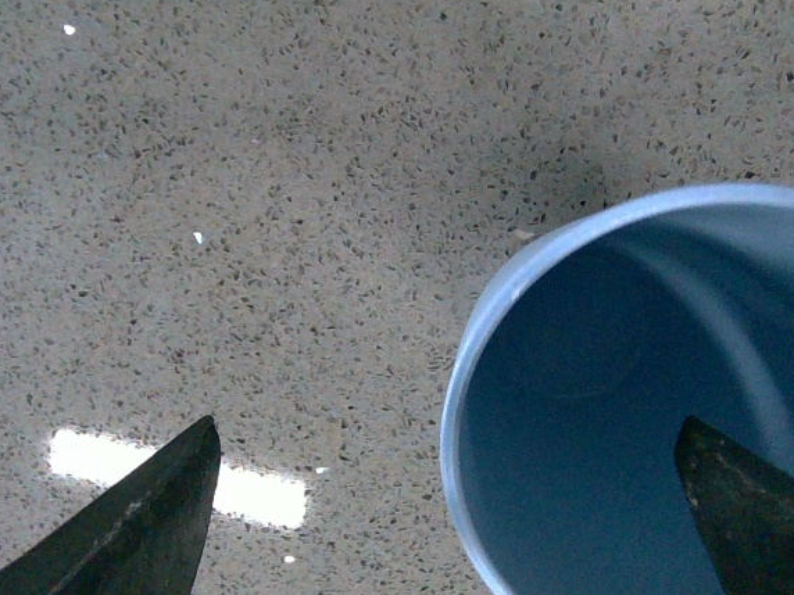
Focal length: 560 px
Where does the blue cup seen at (676, 304) sit laterally compared with the fingertips in m? No need to be exact.
About 0.08 m to the right.
What advance is still needed to bring the fingertips level with the blue cup seen at (676, 304) in m? No need to be exact.
Around 0.07 m to go.
